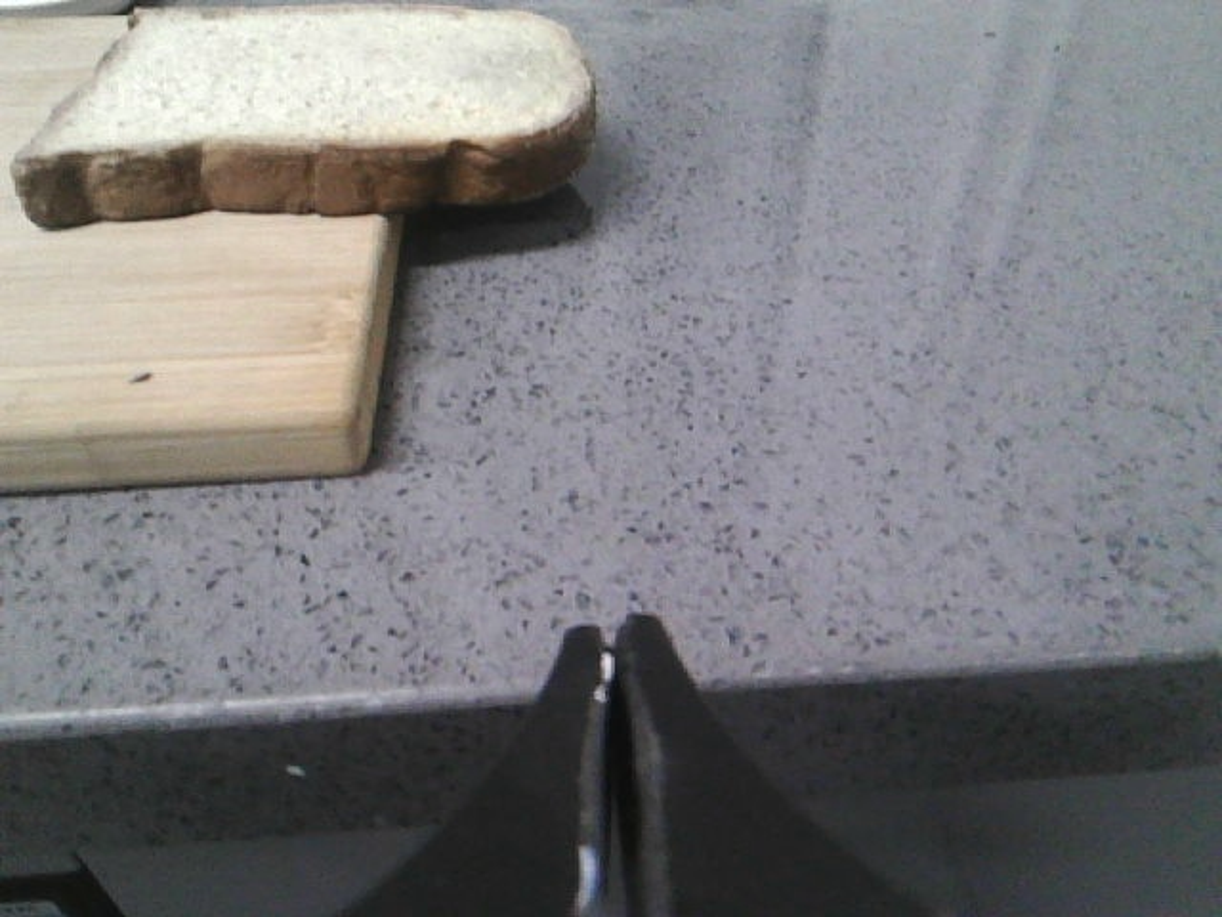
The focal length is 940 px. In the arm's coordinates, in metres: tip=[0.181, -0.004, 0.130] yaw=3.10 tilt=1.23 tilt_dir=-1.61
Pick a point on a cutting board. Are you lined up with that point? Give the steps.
Cutting board: pixel (205, 344)
Going straight down, the gripper lands at: (633, 815)
Gap right in the picture ≈ -0.086 m
Gap up in the picture ≈ 0.092 m
Picture right, in the arm's axes = (cos(yaw), sin(yaw)) = (cos(3.10), sin(3.10)) = (-0.999, 0.042)
Picture up, in the arm's axes = (-sin(yaw), cos(yaw)) = (-0.042, -0.999)
Move = gap right * picture right + gap up * picture up = -0.086 * (-0.999, 0.042) + 0.092 * (-0.042, -0.999) = (0.082, -0.096) m
New position = tip + move = (0.181, -0.004) + (0.082, -0.096) = (0.263, -0.100) m
Length of the move = sqrt(0.082^2 + (-0.096)^2) = 0.126 m
Lined up (within 0.02 m)? 0.126 >= 0.02, so no
